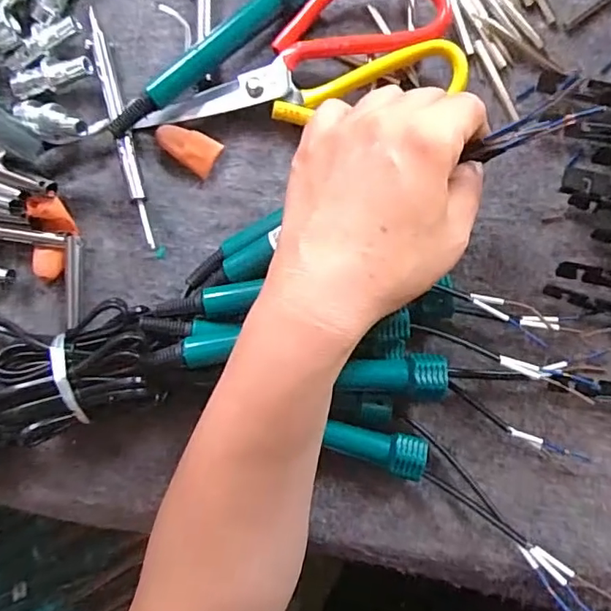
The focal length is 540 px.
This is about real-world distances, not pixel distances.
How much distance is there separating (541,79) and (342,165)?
0.170 m

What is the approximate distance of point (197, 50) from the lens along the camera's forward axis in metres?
0.318

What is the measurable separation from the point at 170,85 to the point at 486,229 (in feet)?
0.683

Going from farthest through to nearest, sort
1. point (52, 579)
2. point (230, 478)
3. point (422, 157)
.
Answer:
point (52, 579) → point (230, 478) → point (422, 157)

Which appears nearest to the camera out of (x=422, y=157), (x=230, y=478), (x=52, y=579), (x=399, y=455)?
(x=422, y=157)

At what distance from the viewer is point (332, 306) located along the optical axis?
228mm

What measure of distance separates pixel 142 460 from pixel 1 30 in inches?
10.75

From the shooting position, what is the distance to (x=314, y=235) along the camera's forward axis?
234mm

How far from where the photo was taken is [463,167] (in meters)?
0.272

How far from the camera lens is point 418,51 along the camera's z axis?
0.315 metres

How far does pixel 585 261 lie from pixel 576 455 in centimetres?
11.3

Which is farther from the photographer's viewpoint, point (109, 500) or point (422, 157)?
point (109, 500)

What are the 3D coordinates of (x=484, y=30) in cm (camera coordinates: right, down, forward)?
(10.7, -16.6, 32.6)

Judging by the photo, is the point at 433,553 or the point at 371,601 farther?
the point at 371,601

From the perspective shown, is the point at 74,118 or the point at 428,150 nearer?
the point at 428,150

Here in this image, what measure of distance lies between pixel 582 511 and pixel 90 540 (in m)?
0.421

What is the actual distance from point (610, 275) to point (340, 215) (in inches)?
6.82

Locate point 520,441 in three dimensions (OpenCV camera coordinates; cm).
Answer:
(12.5, 8.0, 32.1)

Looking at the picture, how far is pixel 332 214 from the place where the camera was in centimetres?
23.2

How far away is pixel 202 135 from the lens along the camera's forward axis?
0.329 m

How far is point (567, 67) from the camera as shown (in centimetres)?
32.4

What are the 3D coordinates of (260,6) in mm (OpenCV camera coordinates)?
(-27, -180, 321)

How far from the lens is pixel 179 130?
327 millimetres
